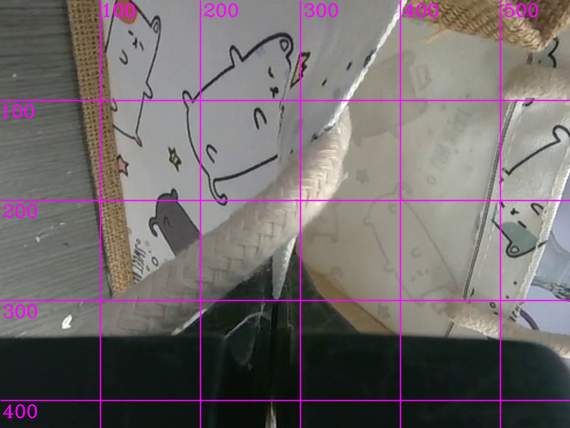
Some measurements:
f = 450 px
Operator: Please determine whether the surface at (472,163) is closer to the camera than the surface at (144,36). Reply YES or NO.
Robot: NO
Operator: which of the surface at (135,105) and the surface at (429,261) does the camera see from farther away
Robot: the surface at (429,261)
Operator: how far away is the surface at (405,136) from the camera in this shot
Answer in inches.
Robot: approximately 8.8 in
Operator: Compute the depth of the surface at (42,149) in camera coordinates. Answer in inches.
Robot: approximately 7.9 in
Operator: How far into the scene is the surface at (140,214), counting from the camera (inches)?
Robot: approximately 8.7 in
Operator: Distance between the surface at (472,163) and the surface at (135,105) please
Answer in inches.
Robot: approximately 5.9 in
